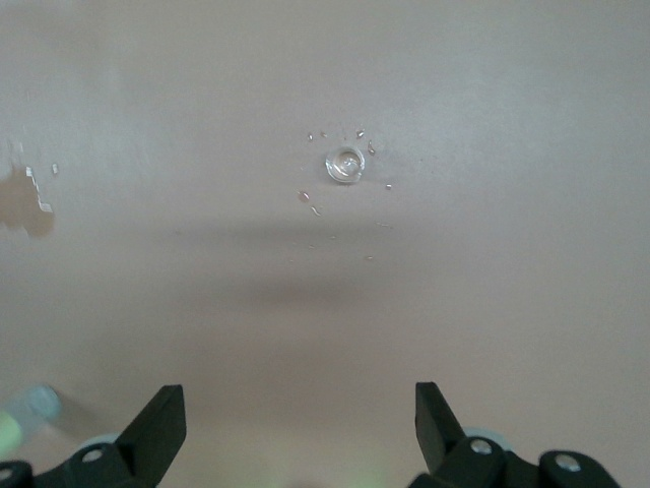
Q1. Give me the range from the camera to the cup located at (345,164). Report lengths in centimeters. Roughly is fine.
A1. The cup located at (345,164) appears at a camera distance of 58 cm.

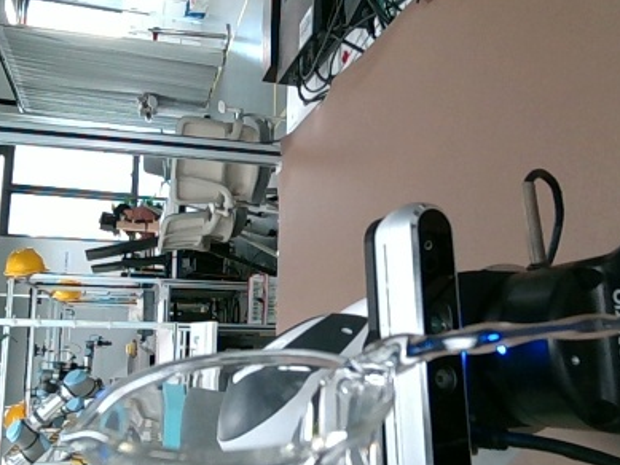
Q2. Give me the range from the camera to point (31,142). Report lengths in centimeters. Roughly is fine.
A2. Point (31,142) appears at a camera distance of 119 cm.

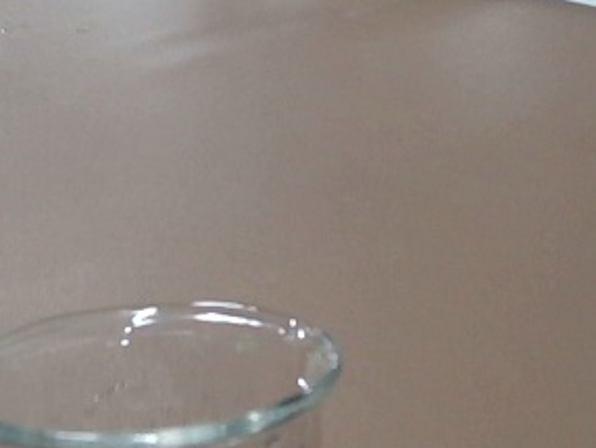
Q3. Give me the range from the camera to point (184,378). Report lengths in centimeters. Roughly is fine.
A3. Point (184,378) appears at a camera distance of 16 cm.

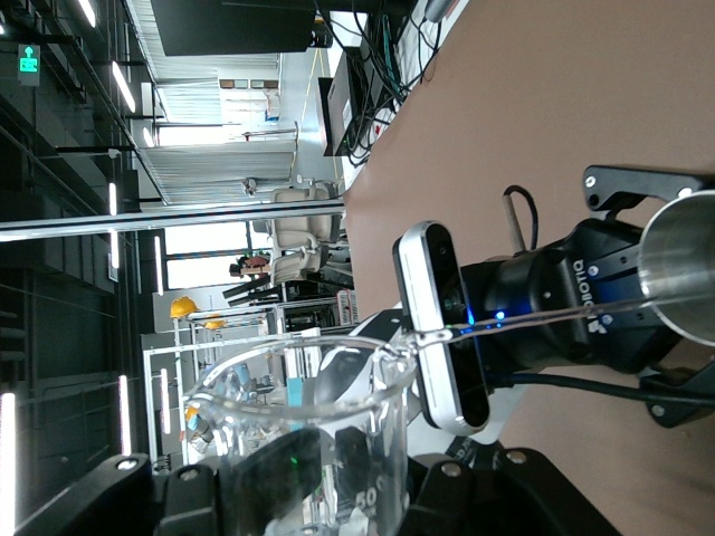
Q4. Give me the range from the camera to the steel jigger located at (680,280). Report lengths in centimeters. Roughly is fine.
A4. The steel jigger located at (680,280) appears at a camera distance of 15 cm.

